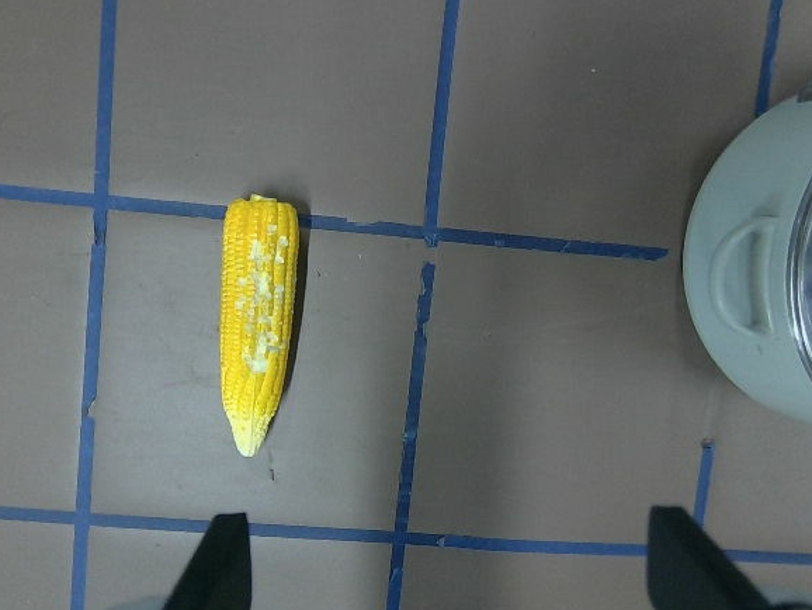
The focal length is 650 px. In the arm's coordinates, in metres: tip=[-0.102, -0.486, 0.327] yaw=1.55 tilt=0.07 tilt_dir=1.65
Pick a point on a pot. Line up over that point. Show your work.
Pot: pixel (762, 234)
Going straight down, the gripper lands at: (380, 324)
Offset right in the picture ≈ 0.225 m
Offset up in the picture ≈ 0.068 m
Picture right, in the arm's axes = (cos(yaw), sin(yaw)) = (cos(1.55), sin(1.55)) = (0.021, 1.000)
Picture up, in the arm's axes = (-sin(yaw), cos(yaw)) = (-1.000, 0.021)
Move = offset right · picture right + offset up · picture up = 0.225 · (0.021, 1.000) + 0.068 · (-1.000, 0.021) = (-0.063, 0.226) m
Target = tip + move = (-0.102, -0.486) + (-0.063, 0.226) = (-0.165, -0.260) m
Distance to move = √((-0.063)² + 0.226²) = 0.235 m
Lined up already (within 0.02 m)? 0.235 ≥ 0.02, so no
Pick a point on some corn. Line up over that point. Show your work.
Corn: pixel (259, 225)
Going straight down, the gripper lands at: (380, 324)
Offset right in the picture ≈ -0.084 m
Offset up in the picture ≈ 0.075 m
Picture right, in the arm's axes = (cos(yaw), sin(yaw)) = (cos(1.55), sin(1.55)) = (0.021, 1.000)
Picture up, in the arm's axes = (-sin(yaw), cos(yaw)) = (-1.000, 0.021)
Move = offset right · picture right + offset up · picture up = -0.084 · (0.021, 1.000) + 0.075 · (-1.000, 0.021) = (-0.077, -0.082) m
Target = tip + move = (-0.102, -0.486) + (-0.077, -0.082) = (-0.179, -0.568) m
Distance to move = √((-0.077)² + (-0.082)²) = 0.112 m
Lined up already (within 0.02 m)? 0.112 ≥ 0.02, so no
